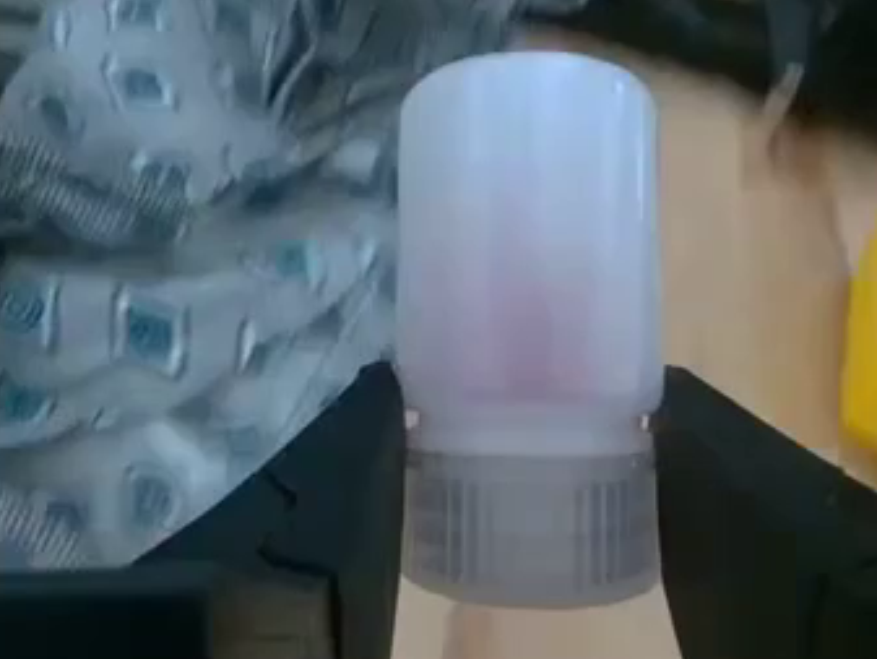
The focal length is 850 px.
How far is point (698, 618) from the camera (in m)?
0.09
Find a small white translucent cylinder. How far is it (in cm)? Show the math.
Pixel: (526, 277)
Edges: (530, 53), (530, 605)
Span in the image = 605 − 53 = 552 px
True span ≈ 6.2 cm
Distance from the camera = focal length × true span ÷ span in the image = 850 × 6.2 ÷ 552 = 9.5 cm
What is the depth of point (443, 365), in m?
0.10
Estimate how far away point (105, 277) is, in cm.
19.7
